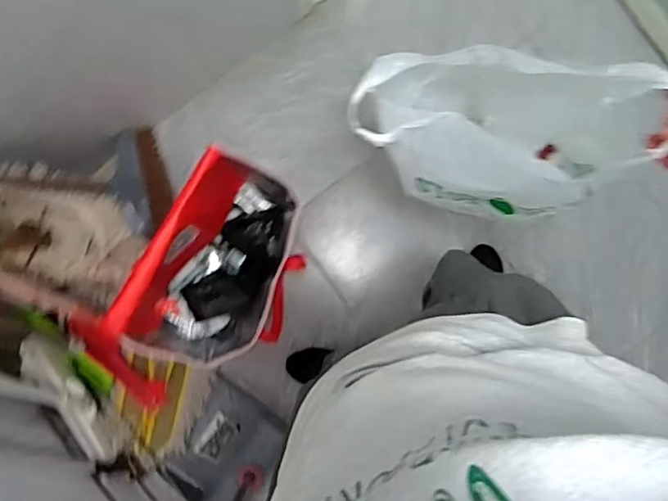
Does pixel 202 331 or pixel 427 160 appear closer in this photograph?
pixel 427 160

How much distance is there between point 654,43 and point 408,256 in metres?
0.83

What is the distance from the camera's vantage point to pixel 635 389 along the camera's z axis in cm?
40.8

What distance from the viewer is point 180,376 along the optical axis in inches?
55.38

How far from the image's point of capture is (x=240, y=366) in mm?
1419

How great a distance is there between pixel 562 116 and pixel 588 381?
0.64m

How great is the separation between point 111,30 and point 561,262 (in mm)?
1175

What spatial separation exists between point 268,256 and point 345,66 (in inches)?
19.94

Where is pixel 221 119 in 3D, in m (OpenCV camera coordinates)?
(-0.288, -0.337, 1.460)

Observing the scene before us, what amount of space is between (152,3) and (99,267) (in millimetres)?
581

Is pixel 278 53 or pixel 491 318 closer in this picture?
pixel 491 318

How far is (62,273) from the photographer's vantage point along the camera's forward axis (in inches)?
46.70

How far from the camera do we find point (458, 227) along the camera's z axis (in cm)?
143.6

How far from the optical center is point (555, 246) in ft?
4.70

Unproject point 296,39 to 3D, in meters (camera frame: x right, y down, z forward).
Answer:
(-0.095, -0.536, 1.448)

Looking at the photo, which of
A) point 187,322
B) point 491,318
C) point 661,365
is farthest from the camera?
point 661,365

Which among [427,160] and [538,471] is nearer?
[538,471]

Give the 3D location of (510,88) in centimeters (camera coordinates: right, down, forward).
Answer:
(29.7, -27.4, 96.1)

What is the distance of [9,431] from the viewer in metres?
1.14

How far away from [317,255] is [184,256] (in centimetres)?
34.5

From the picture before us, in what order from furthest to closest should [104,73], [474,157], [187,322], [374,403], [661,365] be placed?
[661,365], [187,322], [104,73], [474,157], [374,403]

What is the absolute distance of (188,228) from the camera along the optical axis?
3.835 ft

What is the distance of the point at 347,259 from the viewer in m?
1.46
